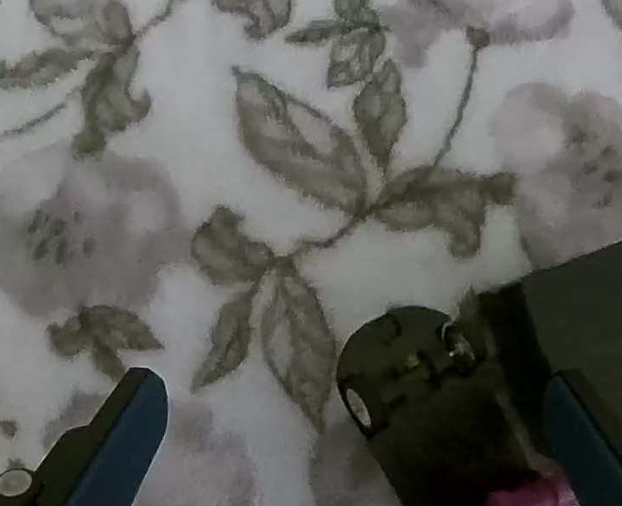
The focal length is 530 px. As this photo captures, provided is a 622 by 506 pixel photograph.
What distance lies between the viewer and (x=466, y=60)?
0.16 metres

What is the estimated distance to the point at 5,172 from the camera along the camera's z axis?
6.36 inches

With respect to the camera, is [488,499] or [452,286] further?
[452,286]

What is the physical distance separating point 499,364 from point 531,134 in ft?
0.25

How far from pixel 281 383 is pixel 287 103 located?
86 mm

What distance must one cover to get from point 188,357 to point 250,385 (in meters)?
0.02

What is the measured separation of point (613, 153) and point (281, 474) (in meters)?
0.15

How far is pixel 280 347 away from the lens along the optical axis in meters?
0.15

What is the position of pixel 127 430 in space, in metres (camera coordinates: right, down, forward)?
(-0.036, 0.034, 0.094)

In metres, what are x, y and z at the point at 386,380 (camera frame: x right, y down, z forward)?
(0.017, 0.030, 0.119)

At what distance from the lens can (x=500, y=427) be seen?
116mm

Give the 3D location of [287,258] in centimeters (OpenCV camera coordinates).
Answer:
(-0.7, 0.2, 15.2)

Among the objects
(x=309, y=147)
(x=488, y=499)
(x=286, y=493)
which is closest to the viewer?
(x=488, y=499)

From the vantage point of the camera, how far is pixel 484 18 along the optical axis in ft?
0.55

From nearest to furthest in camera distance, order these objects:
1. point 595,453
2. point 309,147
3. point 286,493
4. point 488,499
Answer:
point 595,453, point 488,499, point 286,493, point 309,147

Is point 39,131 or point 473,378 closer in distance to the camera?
point 473,378

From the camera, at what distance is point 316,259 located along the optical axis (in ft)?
0.50

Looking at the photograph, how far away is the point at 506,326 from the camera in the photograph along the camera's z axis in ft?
0.42

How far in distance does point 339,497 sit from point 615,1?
0.683ft

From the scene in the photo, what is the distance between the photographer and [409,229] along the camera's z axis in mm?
152

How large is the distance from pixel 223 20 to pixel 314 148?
0.06 m

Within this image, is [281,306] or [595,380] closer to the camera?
[595,380]

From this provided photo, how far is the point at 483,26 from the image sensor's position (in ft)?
0.55
